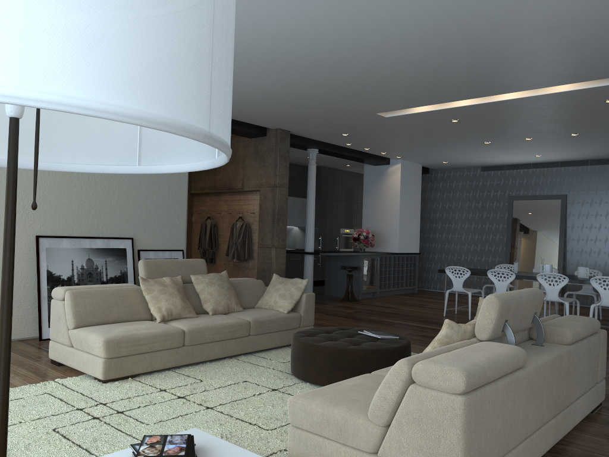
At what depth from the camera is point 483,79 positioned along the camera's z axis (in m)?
5.72

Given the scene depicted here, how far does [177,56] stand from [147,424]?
10.2 ft

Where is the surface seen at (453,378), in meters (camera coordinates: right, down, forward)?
(0.63, 0.63, 2.22)

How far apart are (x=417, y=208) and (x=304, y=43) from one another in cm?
789

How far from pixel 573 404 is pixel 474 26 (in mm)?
2961

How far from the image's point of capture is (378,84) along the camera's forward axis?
19.9ft

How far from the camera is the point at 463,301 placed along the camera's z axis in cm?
1079

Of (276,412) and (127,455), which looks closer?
(127,455)

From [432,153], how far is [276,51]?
20.6 ft

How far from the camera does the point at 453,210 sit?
12.7 metres

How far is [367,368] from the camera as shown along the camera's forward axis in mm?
4163

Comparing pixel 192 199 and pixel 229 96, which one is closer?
pixel 229 96

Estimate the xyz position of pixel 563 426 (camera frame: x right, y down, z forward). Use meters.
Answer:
(1.58, 1.21, 3.22)

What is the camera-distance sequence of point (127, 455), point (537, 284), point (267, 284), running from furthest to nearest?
point (537, 284) > point (267, 284) > point (127, 455)

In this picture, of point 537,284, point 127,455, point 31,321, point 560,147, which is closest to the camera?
point 127,455

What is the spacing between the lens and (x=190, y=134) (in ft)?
2.32

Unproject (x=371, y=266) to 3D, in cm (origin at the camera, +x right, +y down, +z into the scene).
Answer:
(138, 79, 1089)

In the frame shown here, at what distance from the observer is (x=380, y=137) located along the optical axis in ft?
30.2

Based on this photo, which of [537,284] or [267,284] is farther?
[537,284]

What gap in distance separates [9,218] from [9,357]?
223 mm

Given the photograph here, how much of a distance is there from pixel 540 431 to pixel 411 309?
21.1 ft

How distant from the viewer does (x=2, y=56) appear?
0.54 metres

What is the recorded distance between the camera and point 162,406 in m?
3.67
